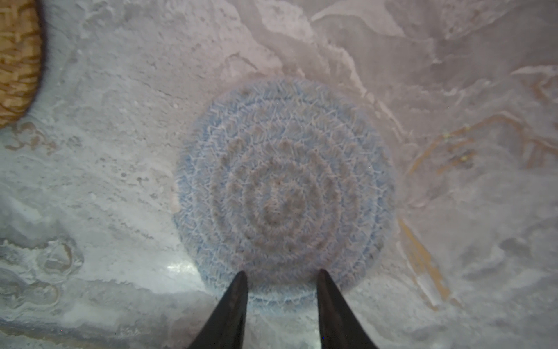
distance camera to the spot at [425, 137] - 8.8 centimeters
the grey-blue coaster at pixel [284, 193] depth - 9.2 centimeters
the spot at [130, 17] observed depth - 8.6 centimeters
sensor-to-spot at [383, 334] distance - 10.7 centimeters
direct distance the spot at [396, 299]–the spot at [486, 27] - 12.2 centimeters
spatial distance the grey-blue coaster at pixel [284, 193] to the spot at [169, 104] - 6.6 centimeters
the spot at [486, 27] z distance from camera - 8.0 centimeters
